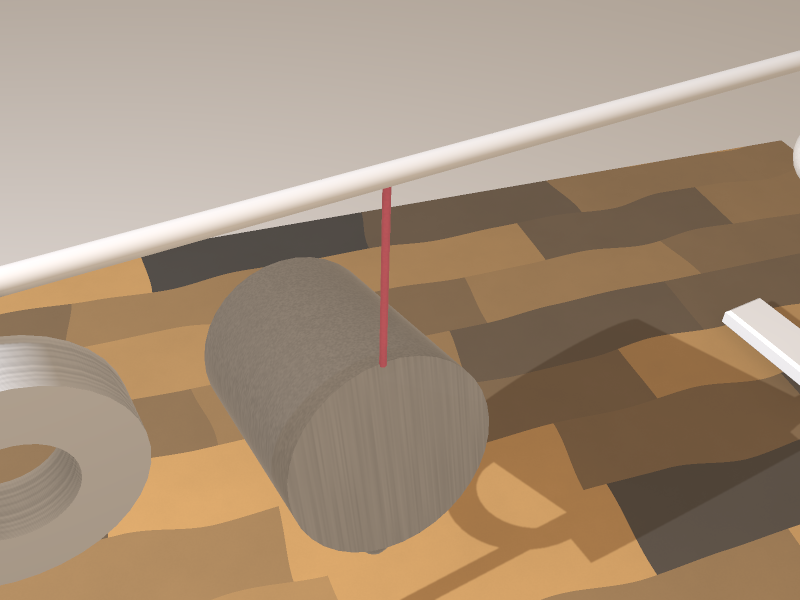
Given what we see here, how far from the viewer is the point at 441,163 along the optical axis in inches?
9.32

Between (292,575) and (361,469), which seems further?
(292,575)

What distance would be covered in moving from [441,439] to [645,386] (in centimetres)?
24.2

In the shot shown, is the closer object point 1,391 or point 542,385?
point 1,391

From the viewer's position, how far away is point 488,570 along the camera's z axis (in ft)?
1.36

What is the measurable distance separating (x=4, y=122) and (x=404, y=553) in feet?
7.37

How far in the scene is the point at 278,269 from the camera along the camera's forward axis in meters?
0.35

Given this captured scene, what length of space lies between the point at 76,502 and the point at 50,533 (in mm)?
11

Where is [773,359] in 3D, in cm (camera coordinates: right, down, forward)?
(22.6, 3.6, 52.5)

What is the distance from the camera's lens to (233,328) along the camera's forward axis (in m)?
0.33

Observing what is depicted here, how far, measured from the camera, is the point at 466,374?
0.30 m

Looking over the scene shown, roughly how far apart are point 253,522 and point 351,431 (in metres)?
0.17

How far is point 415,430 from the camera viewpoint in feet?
0.98

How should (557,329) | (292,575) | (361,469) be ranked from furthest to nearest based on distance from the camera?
(557,329) → (292,575) → (361,469)

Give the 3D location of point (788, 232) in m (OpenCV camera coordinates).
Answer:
(0.283, -0.049, 0.634)

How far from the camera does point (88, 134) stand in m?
2.28

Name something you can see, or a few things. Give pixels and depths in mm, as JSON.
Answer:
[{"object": "mug", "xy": [344, 408], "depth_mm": 280}]

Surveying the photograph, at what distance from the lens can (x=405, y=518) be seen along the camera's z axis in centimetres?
31.3
